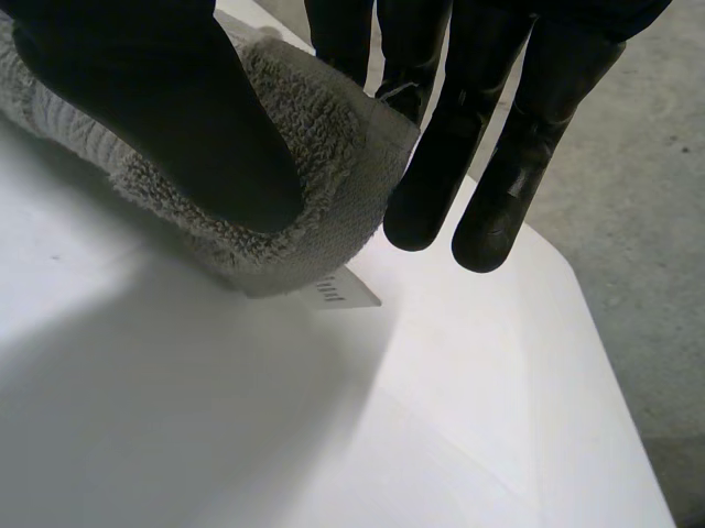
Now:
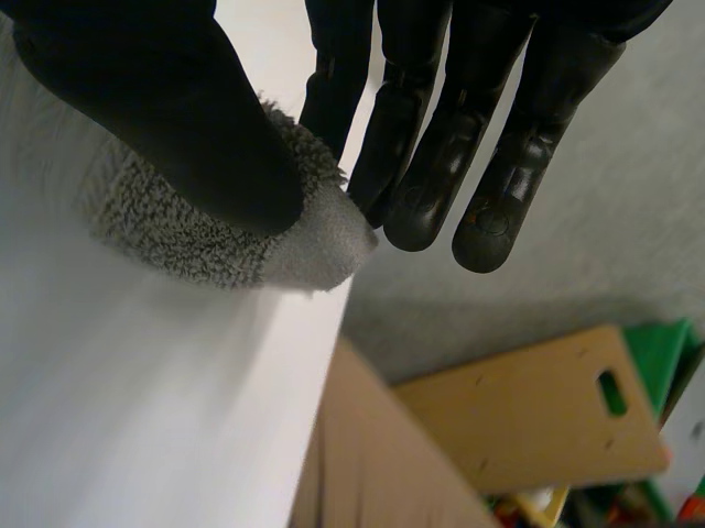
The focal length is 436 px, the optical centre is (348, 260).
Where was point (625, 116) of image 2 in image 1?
out of view
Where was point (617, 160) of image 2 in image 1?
out of view
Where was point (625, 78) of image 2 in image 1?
out of view
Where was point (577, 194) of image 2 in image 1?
out of view
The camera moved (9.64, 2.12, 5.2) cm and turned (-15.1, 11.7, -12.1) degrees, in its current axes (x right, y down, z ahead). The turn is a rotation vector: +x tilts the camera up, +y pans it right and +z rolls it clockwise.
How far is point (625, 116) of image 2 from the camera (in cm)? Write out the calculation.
In image 1: out of view, so can't triangulate
Depth by eye ~ 61.1 cm
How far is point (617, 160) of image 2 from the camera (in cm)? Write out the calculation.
In image 1: out of view, so can't triangulate
Depth by eye ~ 65.3 cm
